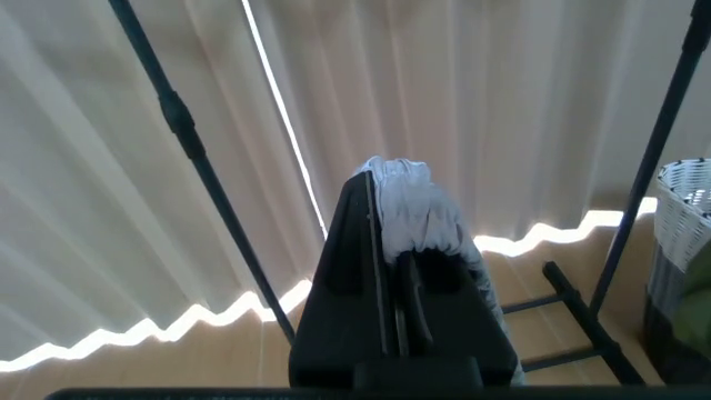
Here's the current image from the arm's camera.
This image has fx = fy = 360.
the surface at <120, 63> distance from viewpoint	27.7 in
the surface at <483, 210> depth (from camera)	42.2 in
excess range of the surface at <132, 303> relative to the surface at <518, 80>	10.8 in
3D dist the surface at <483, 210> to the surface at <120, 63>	37.9 in
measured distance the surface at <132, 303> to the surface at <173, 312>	4.8 in
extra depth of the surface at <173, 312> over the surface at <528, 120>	10.4 in
